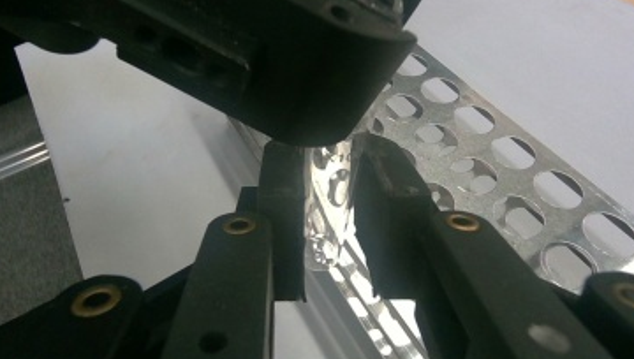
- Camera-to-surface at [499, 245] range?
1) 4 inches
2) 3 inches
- 2
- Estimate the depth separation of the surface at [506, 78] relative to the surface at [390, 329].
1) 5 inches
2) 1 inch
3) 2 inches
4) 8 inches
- 1
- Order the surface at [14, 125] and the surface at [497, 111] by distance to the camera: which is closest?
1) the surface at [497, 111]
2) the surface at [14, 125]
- 1
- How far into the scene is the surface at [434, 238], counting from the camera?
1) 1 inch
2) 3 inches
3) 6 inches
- 2
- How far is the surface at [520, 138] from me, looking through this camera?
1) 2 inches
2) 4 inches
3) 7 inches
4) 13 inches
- 3
